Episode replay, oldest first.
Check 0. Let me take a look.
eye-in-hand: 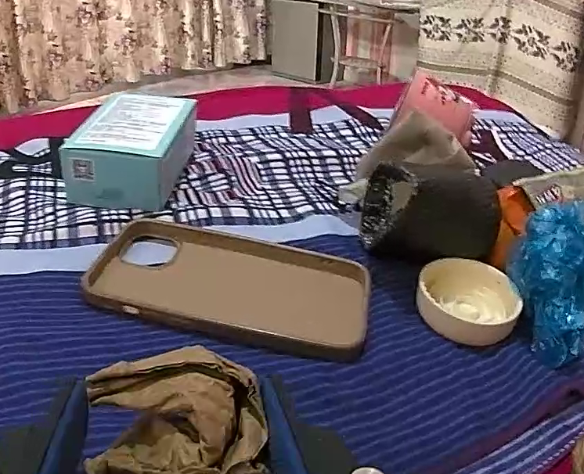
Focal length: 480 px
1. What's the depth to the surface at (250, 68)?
Roughly 299.7 cm.
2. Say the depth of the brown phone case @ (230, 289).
Roughly 25.7 cm.
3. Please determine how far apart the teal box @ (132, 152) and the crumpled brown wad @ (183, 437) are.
Roughly 22.6 cm.
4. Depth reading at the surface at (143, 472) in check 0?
Roughly 9.8 cm.
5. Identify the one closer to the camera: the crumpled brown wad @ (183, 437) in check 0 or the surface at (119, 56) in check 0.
The crumpled brown wad @ (183, 437) in check 0.
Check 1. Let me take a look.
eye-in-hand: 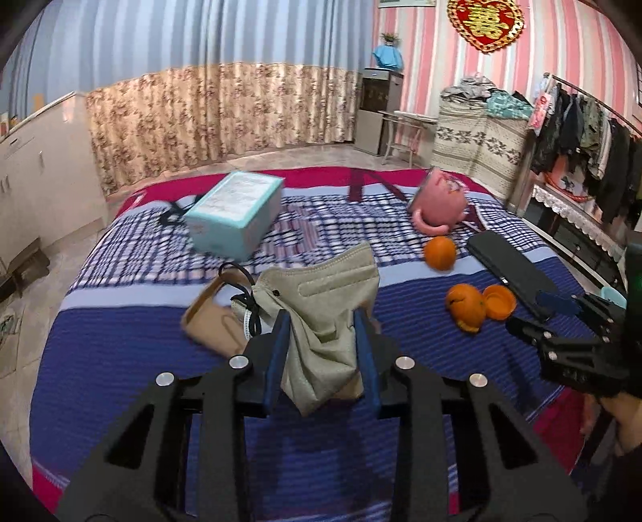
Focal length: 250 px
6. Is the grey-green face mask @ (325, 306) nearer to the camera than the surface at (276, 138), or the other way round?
The grey-green face mask @ (325, 306).
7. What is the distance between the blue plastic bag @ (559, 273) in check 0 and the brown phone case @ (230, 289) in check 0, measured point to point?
Roughly 18.0 cm.
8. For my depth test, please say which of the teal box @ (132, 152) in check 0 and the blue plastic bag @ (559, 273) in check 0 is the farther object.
The teal box.
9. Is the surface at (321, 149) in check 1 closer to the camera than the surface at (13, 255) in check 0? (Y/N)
N.
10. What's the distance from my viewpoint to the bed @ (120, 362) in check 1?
Roughly 13.2 cm.
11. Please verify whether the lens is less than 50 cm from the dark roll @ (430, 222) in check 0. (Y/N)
Y.
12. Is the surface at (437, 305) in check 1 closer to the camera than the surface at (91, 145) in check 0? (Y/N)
Y.
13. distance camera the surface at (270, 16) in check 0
Roughly 287.0 cm.
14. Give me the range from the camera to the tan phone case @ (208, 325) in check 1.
Roughly 17.8 cm.
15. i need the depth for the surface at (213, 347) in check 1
Roughly 15.9 cm.
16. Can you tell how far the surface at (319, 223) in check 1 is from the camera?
Roughly 29.5 cm.
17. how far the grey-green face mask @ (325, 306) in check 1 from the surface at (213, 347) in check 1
Roughly 9.8 cm.
